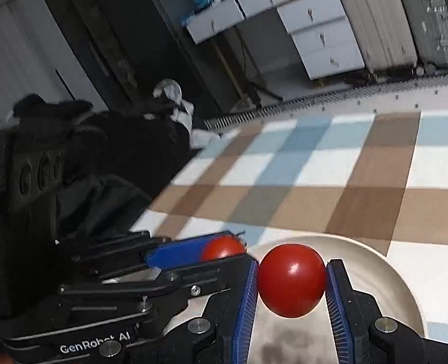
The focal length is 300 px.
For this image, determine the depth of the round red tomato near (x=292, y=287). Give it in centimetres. 11.1 cm
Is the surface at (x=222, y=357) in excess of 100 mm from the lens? nope
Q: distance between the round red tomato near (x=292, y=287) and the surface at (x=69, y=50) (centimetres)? 345.0 cm
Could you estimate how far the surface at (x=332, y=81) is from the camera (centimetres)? 182.5 cm
